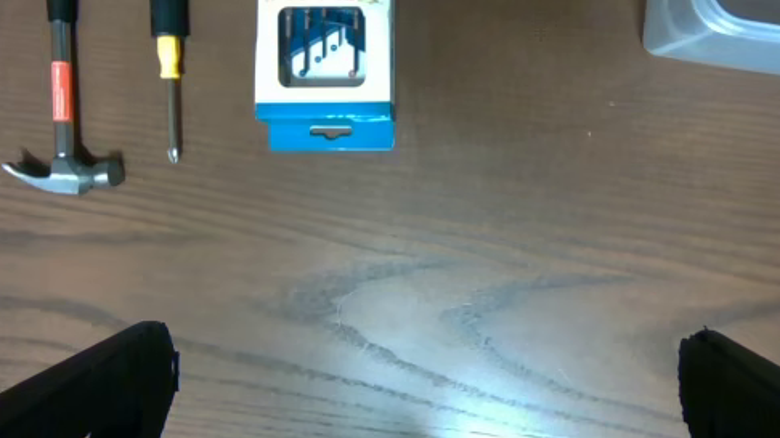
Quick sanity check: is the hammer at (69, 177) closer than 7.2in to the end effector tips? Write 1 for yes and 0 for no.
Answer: 0
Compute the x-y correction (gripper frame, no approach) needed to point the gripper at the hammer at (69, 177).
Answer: Move the gripper 8.4in left and 2.6in down.
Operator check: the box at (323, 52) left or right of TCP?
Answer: I'm going with left.
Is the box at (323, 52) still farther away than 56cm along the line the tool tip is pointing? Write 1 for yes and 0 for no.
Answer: 0
